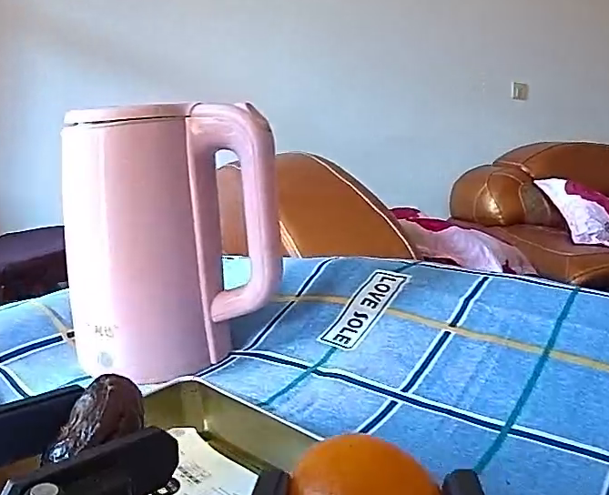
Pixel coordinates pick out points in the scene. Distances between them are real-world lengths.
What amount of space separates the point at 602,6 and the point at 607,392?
3173 millimetres

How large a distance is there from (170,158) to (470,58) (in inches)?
97.92

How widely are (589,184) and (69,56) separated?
243.5 centimetres

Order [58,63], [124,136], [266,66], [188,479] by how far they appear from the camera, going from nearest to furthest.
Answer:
[188,479], [124,136], [58,63], [266,66]

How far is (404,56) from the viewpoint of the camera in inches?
97.52

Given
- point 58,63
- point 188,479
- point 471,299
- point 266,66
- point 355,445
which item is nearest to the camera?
point 355,445

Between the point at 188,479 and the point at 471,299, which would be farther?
the point at 471,299

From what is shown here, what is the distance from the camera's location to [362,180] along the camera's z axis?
254.8cm

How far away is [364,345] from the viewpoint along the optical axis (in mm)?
429

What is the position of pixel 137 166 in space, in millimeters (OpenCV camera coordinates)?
(-123, -62, 399)

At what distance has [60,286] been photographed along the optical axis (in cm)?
179.4

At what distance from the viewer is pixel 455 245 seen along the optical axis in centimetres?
150.4

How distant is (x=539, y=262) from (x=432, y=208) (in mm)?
835

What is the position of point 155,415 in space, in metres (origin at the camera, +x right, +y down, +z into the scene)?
(-0.091, 0.098, 0.317)

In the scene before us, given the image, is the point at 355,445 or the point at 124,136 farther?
the point at 124,136

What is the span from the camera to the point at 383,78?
247.4 cm

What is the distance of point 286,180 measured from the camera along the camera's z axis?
1.361 m

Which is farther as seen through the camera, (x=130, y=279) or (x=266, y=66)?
(x=266, y=66)

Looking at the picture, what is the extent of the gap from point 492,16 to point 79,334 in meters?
2.680

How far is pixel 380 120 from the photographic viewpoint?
2.515 meters

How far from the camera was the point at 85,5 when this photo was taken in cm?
206.2

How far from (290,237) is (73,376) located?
0.791 metres

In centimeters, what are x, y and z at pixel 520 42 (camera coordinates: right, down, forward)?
(107.0, -110.0, 260.7)
